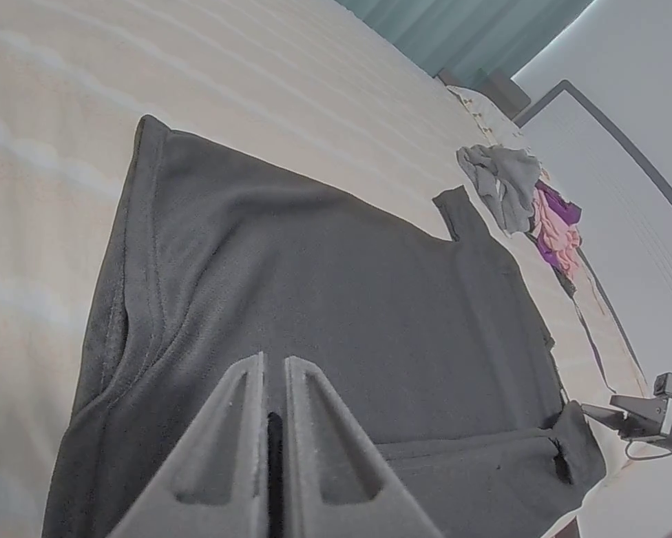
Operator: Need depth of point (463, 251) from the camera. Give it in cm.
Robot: 45.6 centimetres
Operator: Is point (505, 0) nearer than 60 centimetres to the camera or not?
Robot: no
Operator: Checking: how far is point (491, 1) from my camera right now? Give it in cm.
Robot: 140.7 centimetres
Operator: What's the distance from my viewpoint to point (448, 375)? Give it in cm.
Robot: 30.2 centimetres
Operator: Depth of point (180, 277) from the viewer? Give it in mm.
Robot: 173 millimetres
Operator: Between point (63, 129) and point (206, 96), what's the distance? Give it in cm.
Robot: 13.8 centimetres
